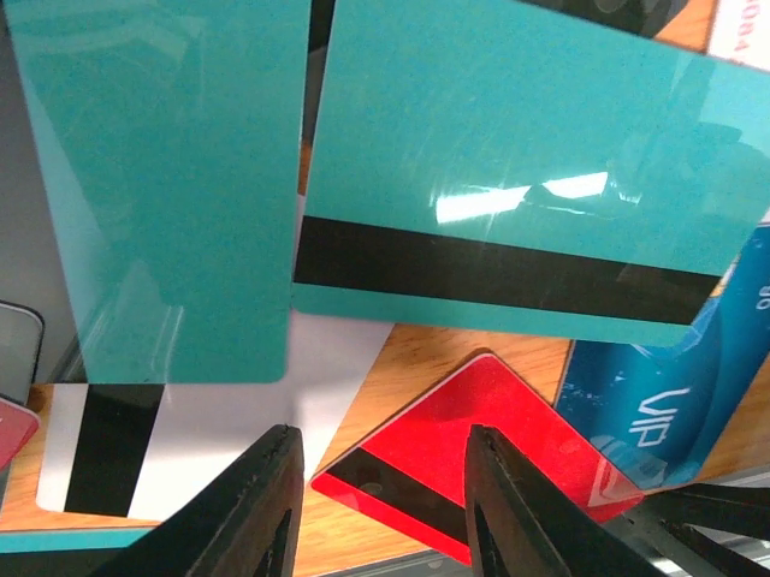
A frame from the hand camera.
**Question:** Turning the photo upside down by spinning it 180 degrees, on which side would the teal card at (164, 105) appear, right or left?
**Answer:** right

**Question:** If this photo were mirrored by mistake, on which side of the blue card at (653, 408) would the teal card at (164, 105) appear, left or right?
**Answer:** right

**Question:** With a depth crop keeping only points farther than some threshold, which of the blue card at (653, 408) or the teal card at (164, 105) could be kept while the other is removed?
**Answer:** the blue card

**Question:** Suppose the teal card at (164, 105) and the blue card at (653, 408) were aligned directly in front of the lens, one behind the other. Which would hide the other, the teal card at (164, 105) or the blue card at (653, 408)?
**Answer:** the teal card

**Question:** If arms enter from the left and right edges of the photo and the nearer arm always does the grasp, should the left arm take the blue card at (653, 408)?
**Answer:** no

